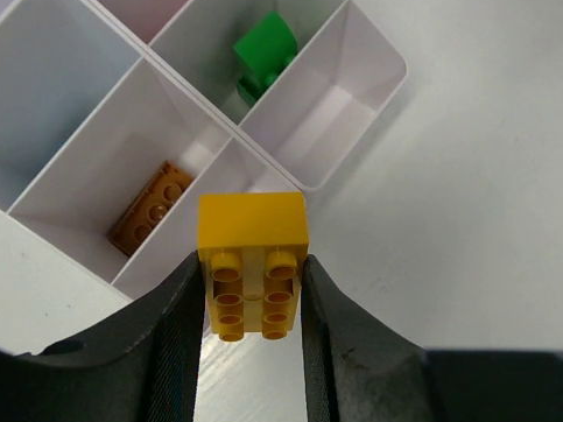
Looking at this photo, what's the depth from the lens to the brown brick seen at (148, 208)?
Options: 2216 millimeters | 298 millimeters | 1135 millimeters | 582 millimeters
298 millimeters
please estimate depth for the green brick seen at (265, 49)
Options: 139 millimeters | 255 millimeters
255 millimeters
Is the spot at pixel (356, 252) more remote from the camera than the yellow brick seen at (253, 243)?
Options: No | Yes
Yes
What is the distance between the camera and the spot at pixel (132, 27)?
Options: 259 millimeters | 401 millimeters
259 millimeters
